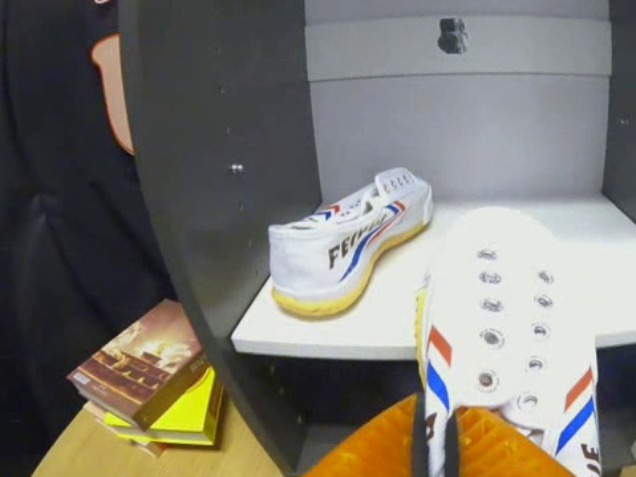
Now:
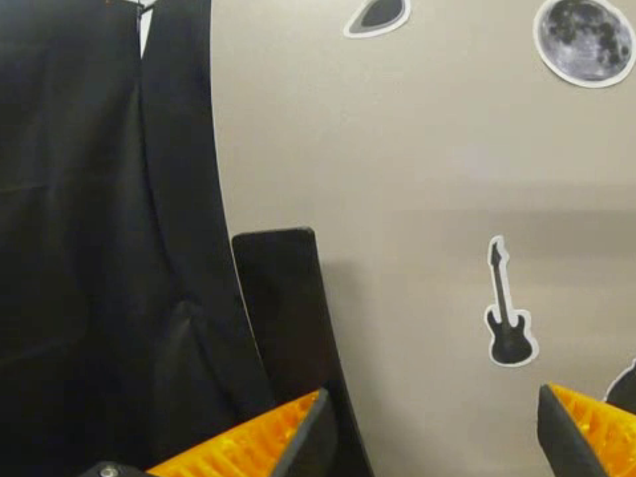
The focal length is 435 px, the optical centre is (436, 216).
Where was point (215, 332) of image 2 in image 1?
[69, 229]
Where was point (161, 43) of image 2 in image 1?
out of view
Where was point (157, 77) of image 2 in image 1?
out of view
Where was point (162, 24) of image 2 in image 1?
out of view
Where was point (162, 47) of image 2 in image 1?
out of view
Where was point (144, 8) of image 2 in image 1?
out of view
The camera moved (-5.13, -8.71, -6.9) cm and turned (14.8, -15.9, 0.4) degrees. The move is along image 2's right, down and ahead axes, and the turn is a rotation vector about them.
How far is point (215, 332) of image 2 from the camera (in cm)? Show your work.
In image 1: (69, 229)
Lens distortion: too large to triangulate
Estimated depth ≈ 97.4 cm
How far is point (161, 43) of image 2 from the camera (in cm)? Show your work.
In image 1: out of view, so can't triangulate
Estimated depth ≈ 96.7 cm
